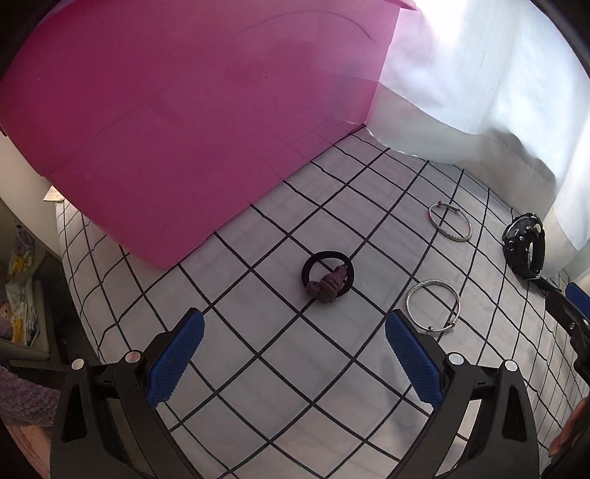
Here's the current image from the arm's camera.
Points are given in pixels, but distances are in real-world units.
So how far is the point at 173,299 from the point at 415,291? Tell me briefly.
About 18.2 cm.
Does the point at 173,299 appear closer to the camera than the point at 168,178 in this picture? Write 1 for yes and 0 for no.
0
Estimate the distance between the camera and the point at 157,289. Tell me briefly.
About 15.1 cm.
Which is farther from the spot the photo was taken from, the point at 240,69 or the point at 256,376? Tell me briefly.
the point at 256,376
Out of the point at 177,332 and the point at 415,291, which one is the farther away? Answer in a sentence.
My answer is the point at 415,291.
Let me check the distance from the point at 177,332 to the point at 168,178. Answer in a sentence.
I get 7.6 cm.
